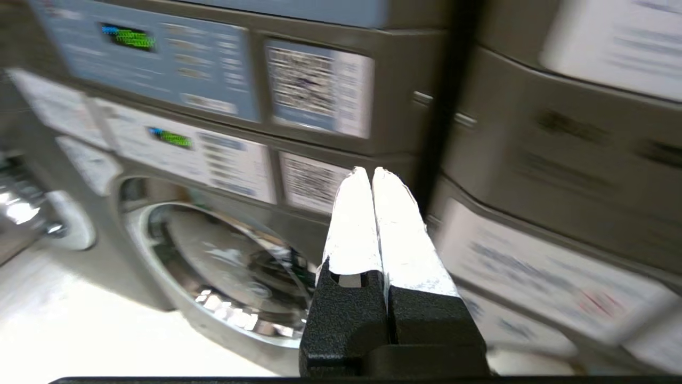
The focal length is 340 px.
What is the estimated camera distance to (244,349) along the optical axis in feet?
3.504

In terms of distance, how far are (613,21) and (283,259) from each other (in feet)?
1.687

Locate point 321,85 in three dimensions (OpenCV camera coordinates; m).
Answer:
(-0.018, -0.101, 0.327)

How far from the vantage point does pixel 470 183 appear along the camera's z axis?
0.325 meters

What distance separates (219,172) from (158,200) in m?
0.232

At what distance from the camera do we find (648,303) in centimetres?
29.6

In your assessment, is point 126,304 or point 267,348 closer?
point 267,348

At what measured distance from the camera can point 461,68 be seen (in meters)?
0.296

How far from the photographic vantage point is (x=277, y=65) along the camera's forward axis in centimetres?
32.6

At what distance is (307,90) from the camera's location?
0.336 metres

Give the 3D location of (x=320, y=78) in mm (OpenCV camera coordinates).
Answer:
(-19, -106, 321)

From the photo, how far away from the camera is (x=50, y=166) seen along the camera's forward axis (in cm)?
77.1

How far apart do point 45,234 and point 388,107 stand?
1.270m

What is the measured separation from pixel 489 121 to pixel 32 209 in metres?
1.308

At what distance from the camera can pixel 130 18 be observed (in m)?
0.348

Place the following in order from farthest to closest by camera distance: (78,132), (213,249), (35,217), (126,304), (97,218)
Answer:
(126,304), (35,217), (97,218), (213,249), (78,132)

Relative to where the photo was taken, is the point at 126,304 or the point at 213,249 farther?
the point at 126,304

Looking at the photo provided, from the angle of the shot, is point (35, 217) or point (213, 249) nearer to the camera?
point (213, 249)

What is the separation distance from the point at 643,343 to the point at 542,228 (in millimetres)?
156

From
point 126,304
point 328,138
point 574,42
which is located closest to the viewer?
point 574,42

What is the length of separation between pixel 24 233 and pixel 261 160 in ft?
5.226

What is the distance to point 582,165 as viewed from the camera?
0.250 meters

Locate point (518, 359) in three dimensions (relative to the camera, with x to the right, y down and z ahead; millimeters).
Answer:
(228, 214, 445)
